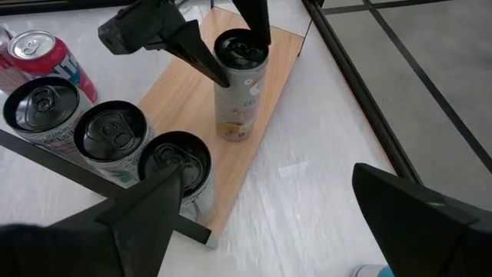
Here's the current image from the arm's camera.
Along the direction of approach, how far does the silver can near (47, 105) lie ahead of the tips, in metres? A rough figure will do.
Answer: Around 0.10 metres to go.
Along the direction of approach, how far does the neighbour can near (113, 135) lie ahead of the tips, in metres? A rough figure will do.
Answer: Around 0.09 metres to go.
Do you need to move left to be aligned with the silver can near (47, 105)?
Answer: yep
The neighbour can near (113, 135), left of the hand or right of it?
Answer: Left, judging by the image.
